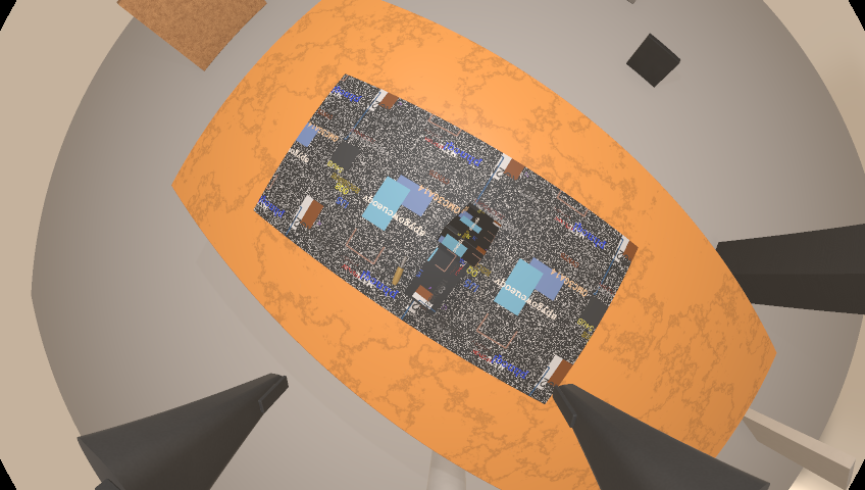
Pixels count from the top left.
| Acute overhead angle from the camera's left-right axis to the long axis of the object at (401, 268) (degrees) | 67 deg |
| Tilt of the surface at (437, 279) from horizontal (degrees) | 0 deg |
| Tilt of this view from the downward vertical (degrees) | 6 deg |
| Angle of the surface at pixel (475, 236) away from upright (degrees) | 34 deg |
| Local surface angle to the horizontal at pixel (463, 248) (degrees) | 33 deg |
